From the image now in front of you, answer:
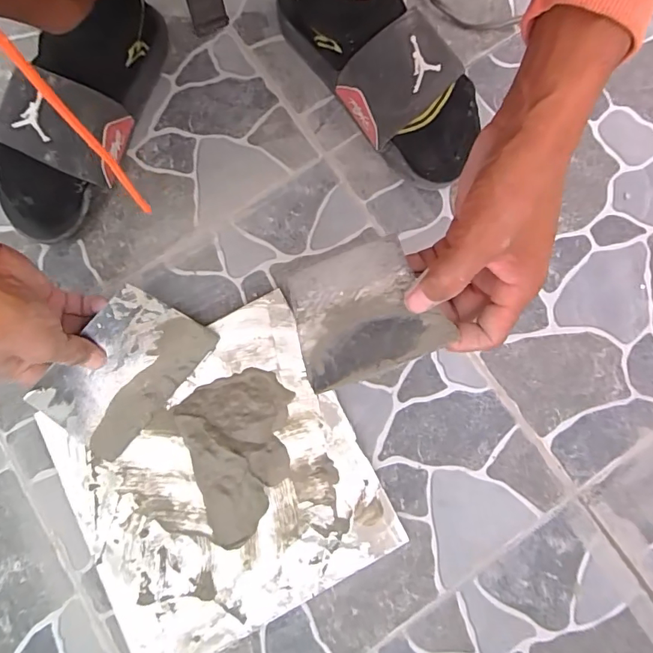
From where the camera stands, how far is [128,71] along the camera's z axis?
423 millimetres

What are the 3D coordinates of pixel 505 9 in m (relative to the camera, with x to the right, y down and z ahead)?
(0.192, -0.341, 0.485)

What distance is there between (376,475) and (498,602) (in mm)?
148

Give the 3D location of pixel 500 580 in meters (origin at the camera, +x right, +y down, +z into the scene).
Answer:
(0.150, 0.219, 0.388)

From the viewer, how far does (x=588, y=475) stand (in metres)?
0.405

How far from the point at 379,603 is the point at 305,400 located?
183mm

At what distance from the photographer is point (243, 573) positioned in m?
0.382

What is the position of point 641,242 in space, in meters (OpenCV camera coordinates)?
(0.306, -0.082, 0.437)

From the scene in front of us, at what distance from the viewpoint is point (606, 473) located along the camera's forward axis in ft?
1.325

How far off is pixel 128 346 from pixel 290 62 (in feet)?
1.120

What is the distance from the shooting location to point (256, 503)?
0.382m

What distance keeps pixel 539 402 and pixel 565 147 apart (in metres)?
0.255

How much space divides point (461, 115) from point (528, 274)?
235 mm

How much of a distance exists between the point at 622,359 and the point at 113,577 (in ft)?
1.612

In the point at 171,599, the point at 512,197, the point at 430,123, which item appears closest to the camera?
the point at 512,197

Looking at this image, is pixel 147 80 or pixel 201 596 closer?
pixel 201 596

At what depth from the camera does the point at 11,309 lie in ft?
0.978

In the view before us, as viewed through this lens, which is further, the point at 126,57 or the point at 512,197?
the point at 126,57

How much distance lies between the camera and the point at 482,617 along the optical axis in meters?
0.383

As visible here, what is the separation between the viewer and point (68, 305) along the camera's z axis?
37.6cm

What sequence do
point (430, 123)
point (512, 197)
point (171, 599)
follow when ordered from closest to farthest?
point (512, 197) < point (171, 599) < point (430, 123)

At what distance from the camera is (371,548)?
0.387 m

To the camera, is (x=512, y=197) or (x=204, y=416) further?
(x=204, y=416)
